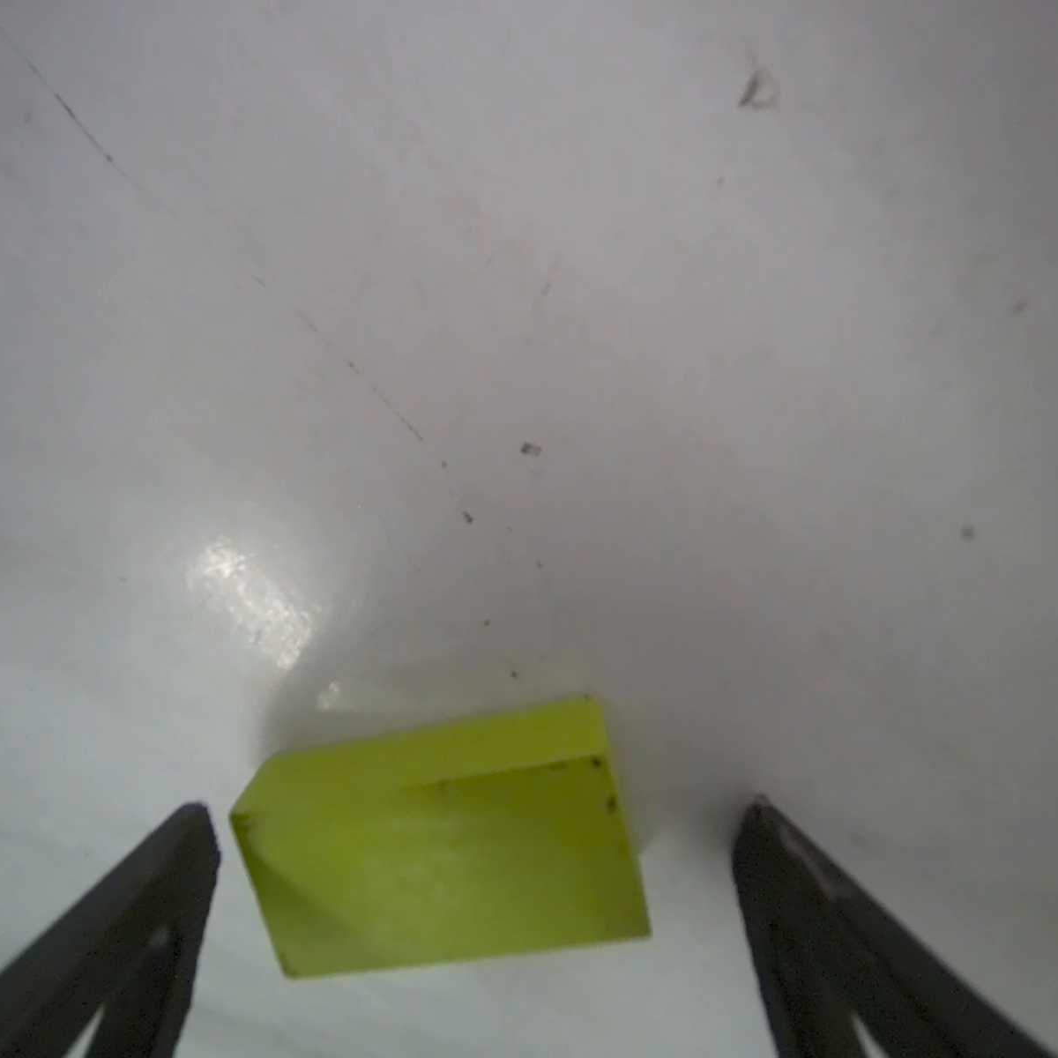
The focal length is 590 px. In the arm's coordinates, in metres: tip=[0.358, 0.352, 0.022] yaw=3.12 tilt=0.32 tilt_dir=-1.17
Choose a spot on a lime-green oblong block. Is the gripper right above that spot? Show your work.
Lime-green oblong block: pixel (440, 844)
Spot straight below the gripper: (464, 839)
Gap right in the picture ~ -0.003 m
Gap up in the picture ~ 0.003 m
Picture right, in the arm's axes = (cos(yaw), sin(yaw)) = (cos(3.12), sin(3.12)) = (-1.000, 0.022)
Picture up, in the arm's axes = (-sin(yaw), cos(yaw)) = (-0.022, -1.000)
Move = gap right * picture right + gap up * picture up = -0.003 * (-1.000, 0.022) + 0.003 * (-0.022, -1.000) = (0.003, -0.003) m
Target = tip + move = (0.358, 0.352) + (0.003, -0.003) = (0.361, 0.349) m
Distance to move = sqrt(0.003**2 + (-0.003)**2) = 0.004 m
Lined up (within 0.02 m)? 0.004 < 0.02, so yes
